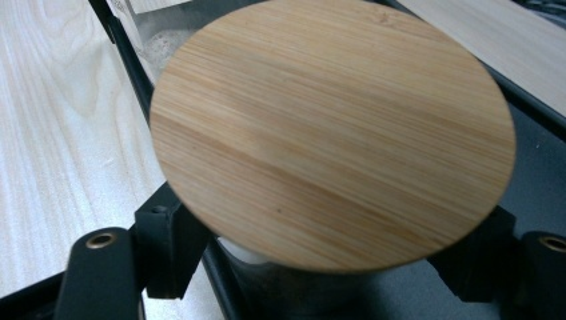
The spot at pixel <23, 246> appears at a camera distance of 13.4 cm.
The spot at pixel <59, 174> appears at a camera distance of 15.5 cm.
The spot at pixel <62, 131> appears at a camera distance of 17.1 cm.
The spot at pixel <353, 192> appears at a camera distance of 3.9 cm.
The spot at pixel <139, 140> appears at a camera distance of 16.8 cm.
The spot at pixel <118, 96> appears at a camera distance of 18.6 cm.
